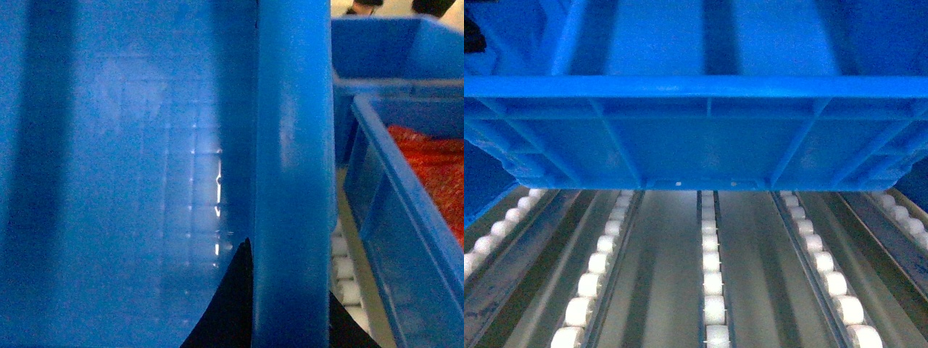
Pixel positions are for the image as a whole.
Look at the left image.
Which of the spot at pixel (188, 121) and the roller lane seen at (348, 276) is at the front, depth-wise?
spot at pixel (188, 121)
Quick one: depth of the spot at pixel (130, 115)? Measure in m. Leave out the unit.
0.233
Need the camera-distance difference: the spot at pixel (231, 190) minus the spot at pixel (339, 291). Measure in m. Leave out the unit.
-0.179
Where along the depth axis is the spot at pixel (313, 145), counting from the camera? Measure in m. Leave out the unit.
0.067
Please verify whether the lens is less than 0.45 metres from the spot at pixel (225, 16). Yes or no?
Yes.
